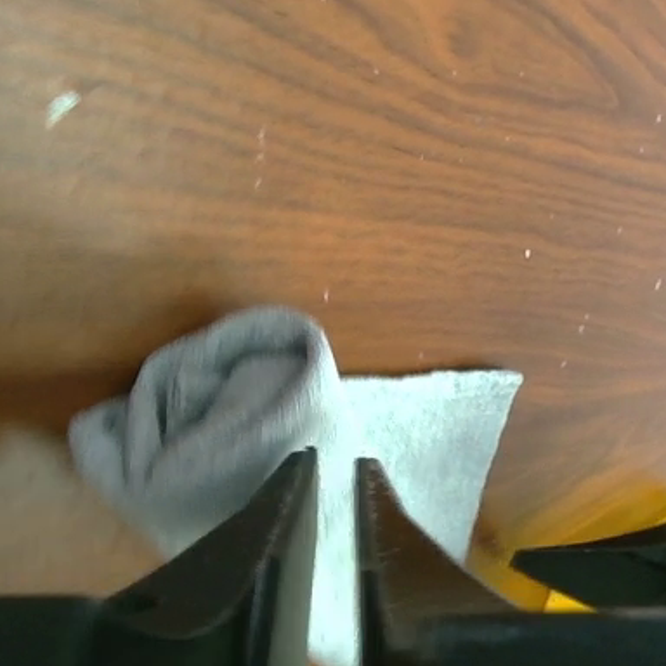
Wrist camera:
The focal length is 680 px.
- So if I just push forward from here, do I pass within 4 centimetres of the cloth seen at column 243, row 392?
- yes
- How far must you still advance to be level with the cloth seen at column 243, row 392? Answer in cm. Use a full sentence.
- For the fingertips to be even with the cloth seen at column 243, row 392, the arm must advance 1.5 centimetres.
